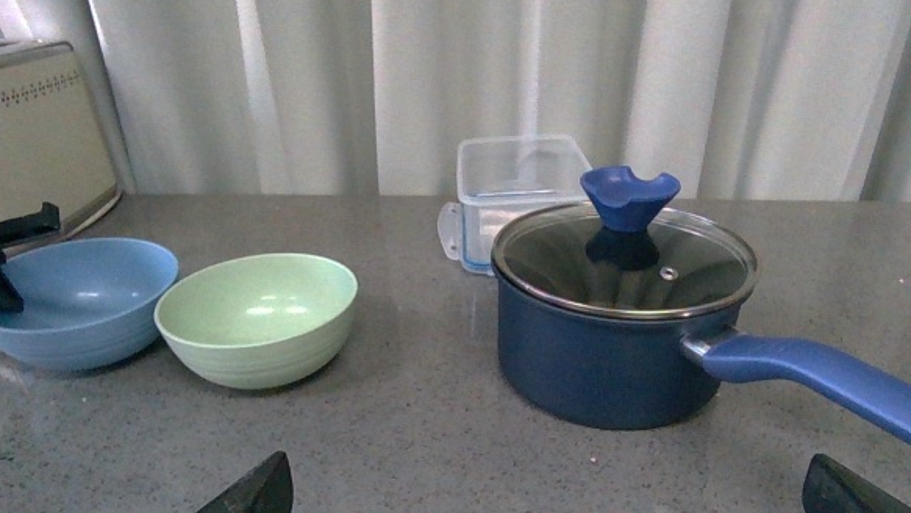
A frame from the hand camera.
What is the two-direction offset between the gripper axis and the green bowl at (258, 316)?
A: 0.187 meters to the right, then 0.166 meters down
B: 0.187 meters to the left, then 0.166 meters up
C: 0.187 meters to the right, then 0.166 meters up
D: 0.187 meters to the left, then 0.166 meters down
D
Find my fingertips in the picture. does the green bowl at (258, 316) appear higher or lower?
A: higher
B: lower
A
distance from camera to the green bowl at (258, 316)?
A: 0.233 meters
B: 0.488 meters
B
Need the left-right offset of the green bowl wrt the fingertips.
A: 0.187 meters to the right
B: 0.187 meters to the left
B
